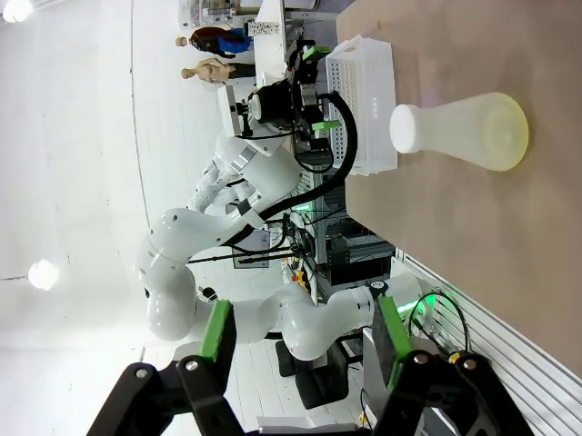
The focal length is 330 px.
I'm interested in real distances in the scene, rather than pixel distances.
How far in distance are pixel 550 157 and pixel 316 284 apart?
5.944ft

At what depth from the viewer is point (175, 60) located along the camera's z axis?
12.987 ft

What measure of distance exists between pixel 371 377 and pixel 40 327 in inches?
171.98

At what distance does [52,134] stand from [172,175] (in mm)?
1941

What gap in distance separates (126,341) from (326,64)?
3.72m

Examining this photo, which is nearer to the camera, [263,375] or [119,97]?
[263,375]

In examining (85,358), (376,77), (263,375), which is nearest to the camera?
(376,77)

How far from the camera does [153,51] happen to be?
3831 millimetres

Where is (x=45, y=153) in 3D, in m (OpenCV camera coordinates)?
(-3.503, -1.000, 3.645)

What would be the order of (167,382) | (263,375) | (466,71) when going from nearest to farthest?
(167,382) < (466,71) < (263,375)

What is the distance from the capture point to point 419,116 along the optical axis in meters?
0.32

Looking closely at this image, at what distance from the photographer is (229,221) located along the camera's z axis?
2.098ft

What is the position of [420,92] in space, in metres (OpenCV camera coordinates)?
(0.229, -0.237, 0.530)

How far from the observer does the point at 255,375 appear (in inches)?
107.00

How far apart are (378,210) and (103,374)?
334.2 centimetres

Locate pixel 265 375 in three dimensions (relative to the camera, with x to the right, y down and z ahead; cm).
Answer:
(-25.2, 135.7, 271.6)

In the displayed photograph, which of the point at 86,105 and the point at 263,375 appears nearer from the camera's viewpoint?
the point at 263,375

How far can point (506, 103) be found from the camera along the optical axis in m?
0.34

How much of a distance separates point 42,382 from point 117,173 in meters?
2.88

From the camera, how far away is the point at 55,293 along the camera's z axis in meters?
4.04

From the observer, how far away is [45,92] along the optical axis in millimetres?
3443

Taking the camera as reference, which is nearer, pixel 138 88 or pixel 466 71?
pixel 466 71

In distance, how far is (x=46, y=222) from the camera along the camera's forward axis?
3.83 meters
